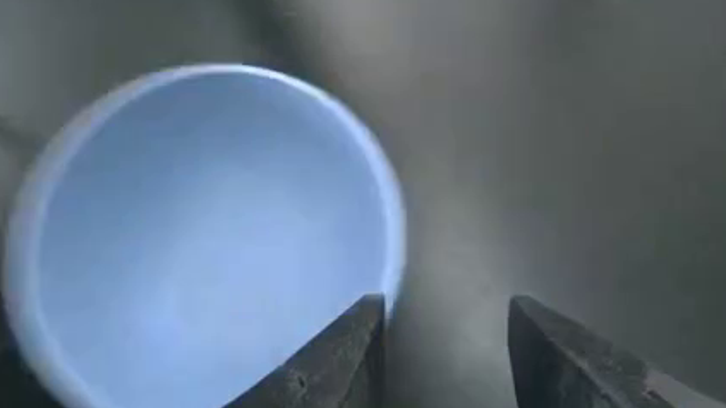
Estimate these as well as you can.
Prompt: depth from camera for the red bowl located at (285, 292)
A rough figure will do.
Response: I don't see any red bowl in this image.

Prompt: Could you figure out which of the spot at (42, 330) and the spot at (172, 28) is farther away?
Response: The spot at (172, 28)

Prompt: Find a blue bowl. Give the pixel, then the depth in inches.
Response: (201, 242), 11 inches

